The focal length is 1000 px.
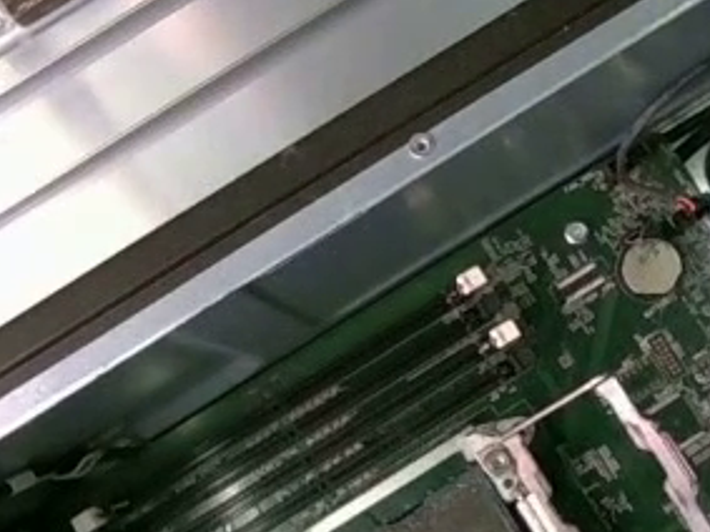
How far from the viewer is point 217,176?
0.380 meters

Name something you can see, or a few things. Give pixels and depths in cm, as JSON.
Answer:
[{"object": "cpu cover", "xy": [671, 460], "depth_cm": 26.7}]

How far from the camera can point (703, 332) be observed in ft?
1.061

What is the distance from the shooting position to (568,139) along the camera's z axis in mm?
283

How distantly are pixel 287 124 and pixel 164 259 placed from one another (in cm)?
18.9

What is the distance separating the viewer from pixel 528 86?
7.62 inches

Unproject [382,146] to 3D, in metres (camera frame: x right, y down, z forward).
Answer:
(0.006, -0.023, 0.195)

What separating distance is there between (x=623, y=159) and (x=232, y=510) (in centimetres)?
17.4

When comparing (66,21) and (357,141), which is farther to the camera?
(66,21)

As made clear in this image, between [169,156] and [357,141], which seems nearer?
[357,141]

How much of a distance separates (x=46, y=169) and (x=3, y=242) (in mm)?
32

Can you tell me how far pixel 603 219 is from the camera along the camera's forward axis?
0.334 m

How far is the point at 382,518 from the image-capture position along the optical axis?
32.8cm

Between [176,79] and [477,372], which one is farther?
[176,79]

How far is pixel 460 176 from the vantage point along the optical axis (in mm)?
257

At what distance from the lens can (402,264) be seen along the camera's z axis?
1.062ft

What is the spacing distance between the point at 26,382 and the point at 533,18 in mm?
120

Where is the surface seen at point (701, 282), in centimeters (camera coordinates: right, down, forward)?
(11.8, 0.5, 32.6)
